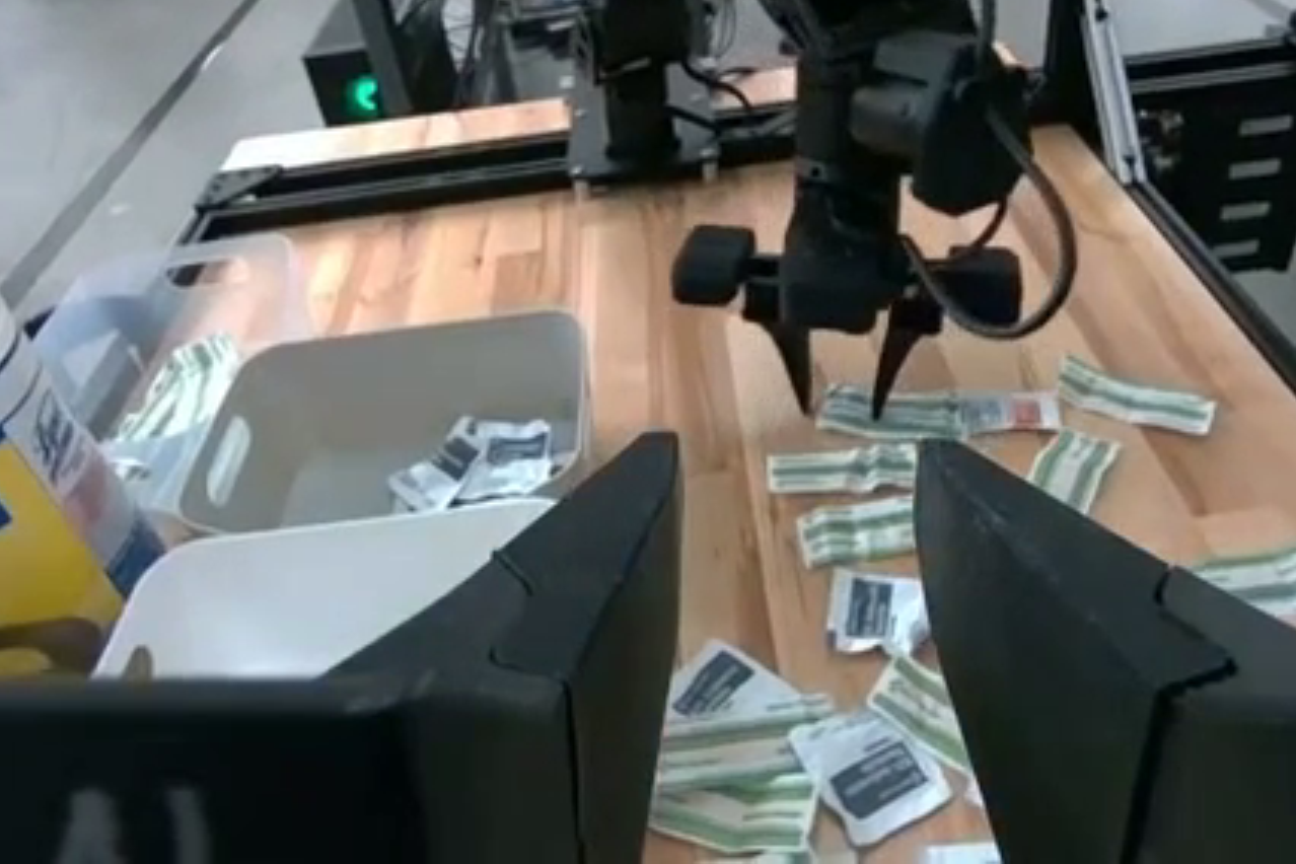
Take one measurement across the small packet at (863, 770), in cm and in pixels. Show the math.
Actual span: about 4.4 cm
Edges: (821, 796), (910, 742)
Apparent span = sqrt((910 - 821)^2 + (796 - 742)^2) = 104 px
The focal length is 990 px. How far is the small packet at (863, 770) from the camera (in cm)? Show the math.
Distance = focal length * actual span / apparent span = 990 * 4.4 / 104 = 41.9 cm
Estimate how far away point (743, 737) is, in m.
0.418
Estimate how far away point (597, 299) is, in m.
0.698
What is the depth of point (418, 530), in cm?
43.9
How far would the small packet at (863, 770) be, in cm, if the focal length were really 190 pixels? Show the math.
Distance = focal length * actual span / apparent span = 190 * 4.4 / 104 = 8.0 cm
